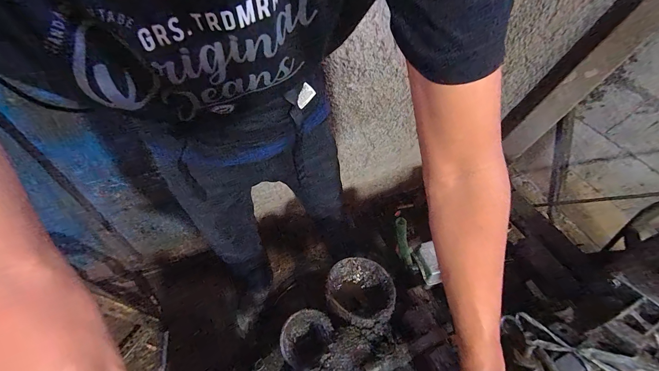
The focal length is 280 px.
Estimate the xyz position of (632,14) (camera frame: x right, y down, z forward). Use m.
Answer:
(1.197, -0.674, 1.101)

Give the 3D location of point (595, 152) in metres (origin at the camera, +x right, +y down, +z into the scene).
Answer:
(1.192, -0.149, 1.249)

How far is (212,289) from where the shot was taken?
1.115 m

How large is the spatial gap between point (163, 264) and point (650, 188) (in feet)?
6.320

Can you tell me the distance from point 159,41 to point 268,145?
0.307 metres

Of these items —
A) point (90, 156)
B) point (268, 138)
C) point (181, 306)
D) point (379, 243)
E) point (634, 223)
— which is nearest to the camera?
point (268, 138)

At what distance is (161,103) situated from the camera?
28.8 centimetres

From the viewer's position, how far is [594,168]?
1.253 meters

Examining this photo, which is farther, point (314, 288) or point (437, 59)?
point (314, 288)

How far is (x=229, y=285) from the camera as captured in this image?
111.7cm

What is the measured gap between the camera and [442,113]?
25.0 centimetres

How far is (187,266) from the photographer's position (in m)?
1.138

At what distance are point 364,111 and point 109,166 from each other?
79.1 centimetres

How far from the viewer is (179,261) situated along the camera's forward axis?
1139 millimetres

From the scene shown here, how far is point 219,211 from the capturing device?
66.5 centimetres

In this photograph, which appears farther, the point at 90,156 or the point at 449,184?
the point at 90,156

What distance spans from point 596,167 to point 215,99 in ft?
5.304

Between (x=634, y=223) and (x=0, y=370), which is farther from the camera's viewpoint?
(x=634, y=223)

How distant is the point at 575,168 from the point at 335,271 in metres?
1.407

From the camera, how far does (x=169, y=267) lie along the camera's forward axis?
1.121 m

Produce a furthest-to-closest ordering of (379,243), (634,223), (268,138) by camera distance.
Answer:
(379,243), (634,223), (268,138)

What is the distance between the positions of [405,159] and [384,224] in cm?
34.6

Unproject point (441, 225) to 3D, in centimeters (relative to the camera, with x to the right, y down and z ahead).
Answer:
(12.5, 4.4, 31.1)
